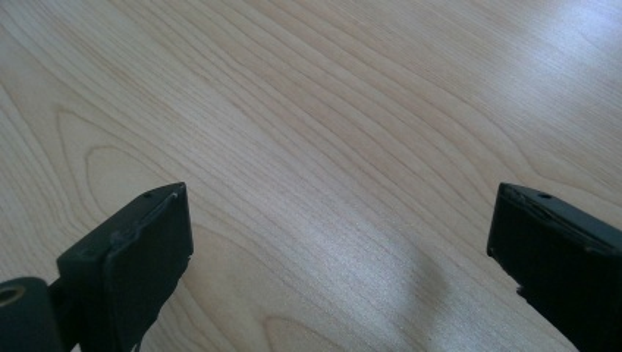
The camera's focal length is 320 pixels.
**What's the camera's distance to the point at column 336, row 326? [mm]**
It's 106 mm away.

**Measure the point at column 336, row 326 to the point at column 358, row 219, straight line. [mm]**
Roughly 39 mm.

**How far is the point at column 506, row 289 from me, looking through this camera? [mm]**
I'd say 114 mm.

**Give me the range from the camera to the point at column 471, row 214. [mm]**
128 mm.

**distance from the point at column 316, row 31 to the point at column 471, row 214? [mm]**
It comes to 122 mm.

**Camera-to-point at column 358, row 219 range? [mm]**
Its depth is about 124 mm.

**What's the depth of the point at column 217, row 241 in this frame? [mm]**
118 mm or so.

